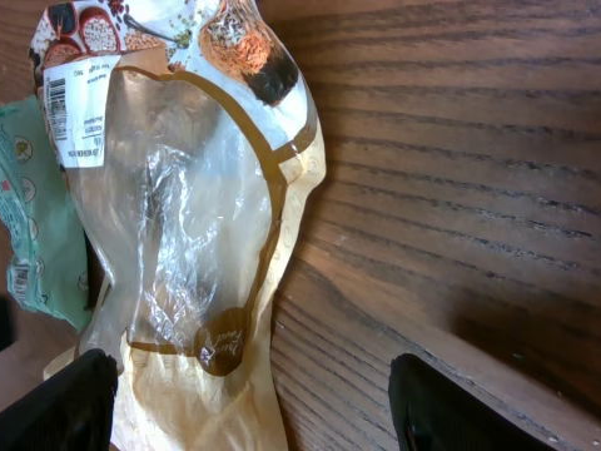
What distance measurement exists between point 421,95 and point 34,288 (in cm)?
20.4

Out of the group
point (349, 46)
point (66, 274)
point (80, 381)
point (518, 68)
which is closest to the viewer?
point (80, 381)

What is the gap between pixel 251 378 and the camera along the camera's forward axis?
0.139 metres

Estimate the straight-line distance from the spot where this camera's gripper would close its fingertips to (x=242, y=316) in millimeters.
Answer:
34

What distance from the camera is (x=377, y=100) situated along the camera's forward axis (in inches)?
4.58

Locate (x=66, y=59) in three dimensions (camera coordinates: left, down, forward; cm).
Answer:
(8.8, -6.3, 14.5)

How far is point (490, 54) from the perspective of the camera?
10.0 cm

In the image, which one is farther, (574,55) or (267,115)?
(267,115)

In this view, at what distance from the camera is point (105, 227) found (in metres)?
0.142

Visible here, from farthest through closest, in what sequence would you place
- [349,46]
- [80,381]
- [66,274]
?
[66,274] → [349,46] → [80,381]

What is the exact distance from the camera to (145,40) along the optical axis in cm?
12.8

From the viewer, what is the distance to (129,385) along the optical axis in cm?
12.5

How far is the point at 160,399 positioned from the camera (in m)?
0.123

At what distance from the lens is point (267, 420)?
0.459ft

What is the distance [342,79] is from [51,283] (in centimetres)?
17.1

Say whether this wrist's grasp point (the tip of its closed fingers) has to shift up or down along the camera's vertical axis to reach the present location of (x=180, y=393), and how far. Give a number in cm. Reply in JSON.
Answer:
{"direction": "down", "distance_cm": 1.9}

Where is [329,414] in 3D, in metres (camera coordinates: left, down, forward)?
(-0.009, 0.062, 0.134)

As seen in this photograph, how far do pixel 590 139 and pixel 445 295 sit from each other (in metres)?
0.048

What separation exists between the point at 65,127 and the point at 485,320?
15.3 centimetres

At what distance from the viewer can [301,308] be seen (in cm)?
13.7

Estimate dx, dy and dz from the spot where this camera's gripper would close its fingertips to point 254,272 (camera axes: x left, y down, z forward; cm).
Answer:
(0.5, -2.0, 2.9)

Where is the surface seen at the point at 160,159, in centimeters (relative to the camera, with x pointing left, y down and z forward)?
(4.4, -2.1, 12.4)

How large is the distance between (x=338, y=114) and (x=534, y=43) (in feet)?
0.164

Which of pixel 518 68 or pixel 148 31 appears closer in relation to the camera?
pixel 518 68

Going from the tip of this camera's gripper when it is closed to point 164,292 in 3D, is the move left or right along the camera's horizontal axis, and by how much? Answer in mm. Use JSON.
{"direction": "left", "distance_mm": 33}

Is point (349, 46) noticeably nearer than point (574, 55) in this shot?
No

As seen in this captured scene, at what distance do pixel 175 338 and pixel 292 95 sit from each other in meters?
0.081
